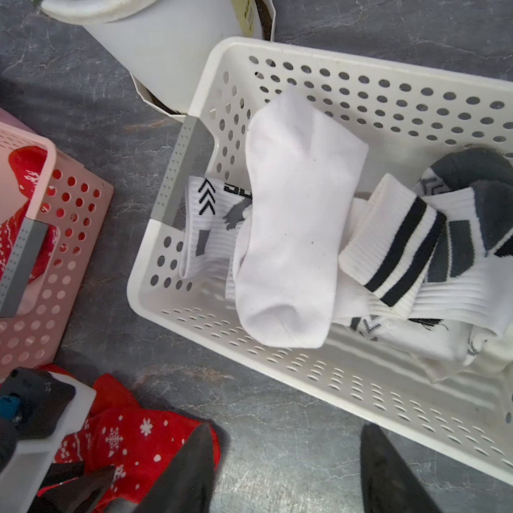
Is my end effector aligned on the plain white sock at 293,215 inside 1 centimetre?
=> no
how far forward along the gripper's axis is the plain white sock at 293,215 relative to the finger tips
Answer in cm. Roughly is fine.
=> approximately 15 centimetres
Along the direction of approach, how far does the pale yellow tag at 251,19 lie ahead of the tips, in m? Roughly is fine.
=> approximately 0.27 metres
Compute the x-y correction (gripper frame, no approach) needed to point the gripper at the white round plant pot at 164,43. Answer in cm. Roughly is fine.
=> left by 9 centimetres / up by 12 centimetres
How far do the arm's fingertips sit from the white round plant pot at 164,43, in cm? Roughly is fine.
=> approximately 26 centimetres
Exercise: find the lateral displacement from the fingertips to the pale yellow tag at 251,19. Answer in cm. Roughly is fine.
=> left by 3 centimetres
